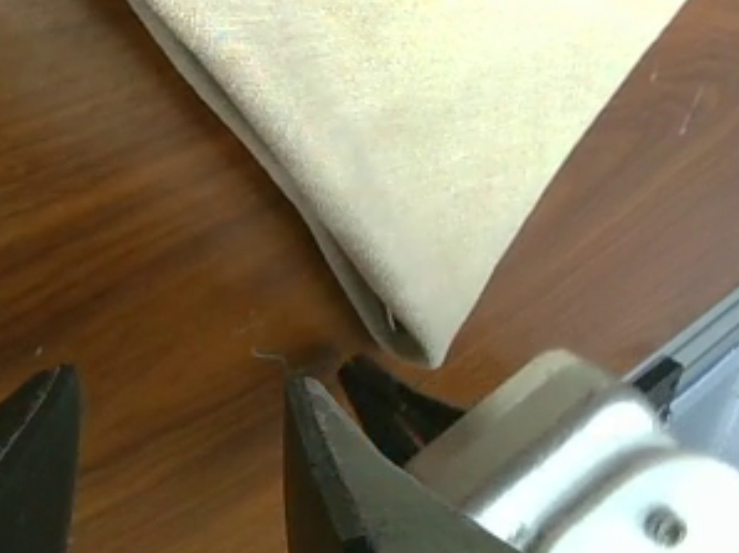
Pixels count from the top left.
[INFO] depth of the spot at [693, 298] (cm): 63.2
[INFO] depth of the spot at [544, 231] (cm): 41.7
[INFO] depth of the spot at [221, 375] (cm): 28.7
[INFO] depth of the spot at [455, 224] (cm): 32.1
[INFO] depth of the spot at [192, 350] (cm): 27.0
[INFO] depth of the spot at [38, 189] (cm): 20.2
